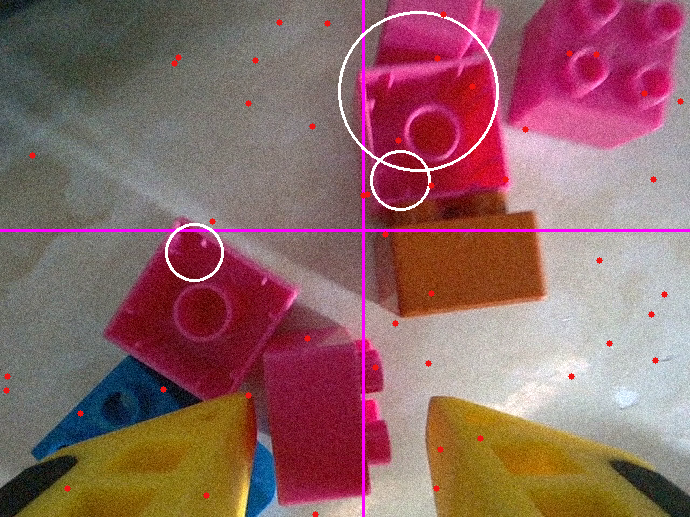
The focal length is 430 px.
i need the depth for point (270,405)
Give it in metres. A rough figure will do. Around 0.08 m.
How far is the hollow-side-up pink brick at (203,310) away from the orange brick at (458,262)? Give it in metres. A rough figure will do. 0.06 m or so.
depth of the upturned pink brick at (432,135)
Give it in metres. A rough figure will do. The camera is 0.10 m from the upturned pink brick at (432,135).
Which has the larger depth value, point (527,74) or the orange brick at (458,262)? It would be point (527,74).
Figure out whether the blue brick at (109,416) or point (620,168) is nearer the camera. The blue brick at (109,416) is in front.
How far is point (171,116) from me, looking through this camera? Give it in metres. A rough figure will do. That's 0.12 m.
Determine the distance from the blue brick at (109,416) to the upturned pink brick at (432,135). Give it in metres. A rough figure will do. About 0.10 m.
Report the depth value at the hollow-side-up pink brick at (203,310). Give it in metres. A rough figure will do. The hollow-side-up pink brick at (203,310) sits about 0.10 m away.
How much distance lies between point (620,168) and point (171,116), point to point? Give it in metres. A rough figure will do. roughly 0.13 m
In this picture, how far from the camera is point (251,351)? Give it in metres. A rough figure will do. Its depth is about 0.09 m.
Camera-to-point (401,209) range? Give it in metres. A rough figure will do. Point (401,209) sits about 0.09 m away.
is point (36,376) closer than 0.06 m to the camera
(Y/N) N
